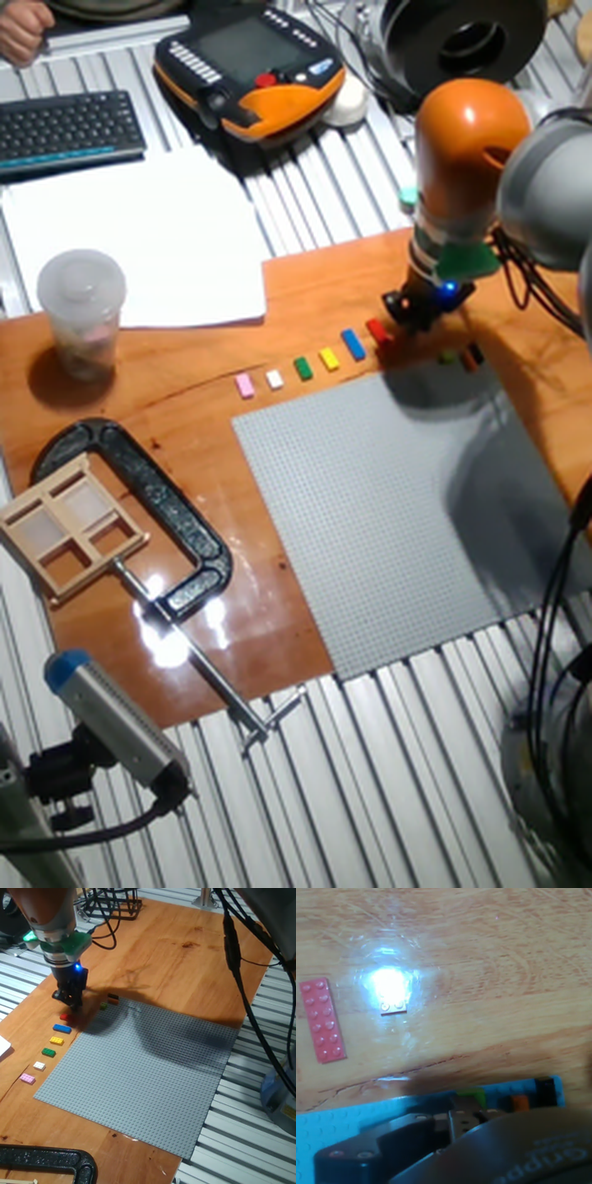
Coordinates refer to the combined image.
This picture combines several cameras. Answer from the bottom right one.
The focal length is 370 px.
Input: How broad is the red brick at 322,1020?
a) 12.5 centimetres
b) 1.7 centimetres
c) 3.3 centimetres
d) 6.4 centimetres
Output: b
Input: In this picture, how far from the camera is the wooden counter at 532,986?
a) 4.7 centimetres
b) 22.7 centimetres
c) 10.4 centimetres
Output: b
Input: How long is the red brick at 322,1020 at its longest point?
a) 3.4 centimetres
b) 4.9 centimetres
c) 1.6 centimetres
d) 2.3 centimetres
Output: b
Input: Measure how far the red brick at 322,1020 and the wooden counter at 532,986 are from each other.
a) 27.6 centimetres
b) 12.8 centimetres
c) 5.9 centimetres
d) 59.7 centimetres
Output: b
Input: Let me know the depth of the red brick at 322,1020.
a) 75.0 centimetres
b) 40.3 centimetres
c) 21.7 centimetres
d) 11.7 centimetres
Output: c
